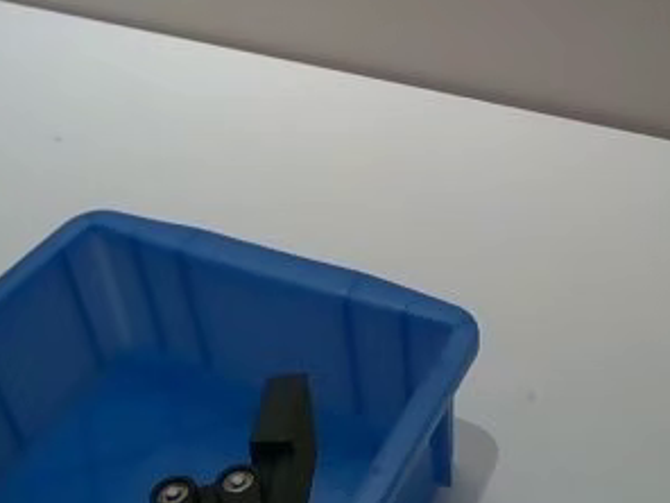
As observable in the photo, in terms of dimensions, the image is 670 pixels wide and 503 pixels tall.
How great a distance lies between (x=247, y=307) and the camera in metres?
0.360

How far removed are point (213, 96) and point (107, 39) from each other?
125 millimetres

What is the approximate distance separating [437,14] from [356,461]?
0.322 metres

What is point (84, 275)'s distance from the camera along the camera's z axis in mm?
380

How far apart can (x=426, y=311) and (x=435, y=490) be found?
7.5 cm

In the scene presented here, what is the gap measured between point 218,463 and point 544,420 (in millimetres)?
130

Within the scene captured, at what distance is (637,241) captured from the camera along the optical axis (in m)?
0.446

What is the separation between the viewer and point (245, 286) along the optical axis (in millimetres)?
353

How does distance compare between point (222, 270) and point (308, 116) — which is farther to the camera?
point (308, 116)

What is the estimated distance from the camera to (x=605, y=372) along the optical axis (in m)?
0.383

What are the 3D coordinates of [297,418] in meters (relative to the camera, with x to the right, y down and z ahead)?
(-0.006, 0.029, 0.164)

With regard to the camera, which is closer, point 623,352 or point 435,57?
point 623,352

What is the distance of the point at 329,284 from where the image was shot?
1.097 feet

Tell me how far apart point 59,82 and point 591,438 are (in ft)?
1.413

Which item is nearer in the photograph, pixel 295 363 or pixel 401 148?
pixel 295 363

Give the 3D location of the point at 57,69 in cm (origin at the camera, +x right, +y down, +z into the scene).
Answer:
(-18.7, -12.5, 63.3)

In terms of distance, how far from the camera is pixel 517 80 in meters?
0.569

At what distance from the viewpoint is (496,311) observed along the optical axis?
16.46 inches

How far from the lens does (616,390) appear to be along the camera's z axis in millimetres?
375

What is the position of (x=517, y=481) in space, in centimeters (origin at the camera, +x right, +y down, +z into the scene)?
(7.1, 8.9, 34.7)

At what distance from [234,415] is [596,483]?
0.147 m

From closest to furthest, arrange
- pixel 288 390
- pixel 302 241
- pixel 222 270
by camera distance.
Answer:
1. pixel 288 390
2. pixel 222 270
3. pixel 302 241

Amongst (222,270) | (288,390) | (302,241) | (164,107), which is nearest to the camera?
(288,390)
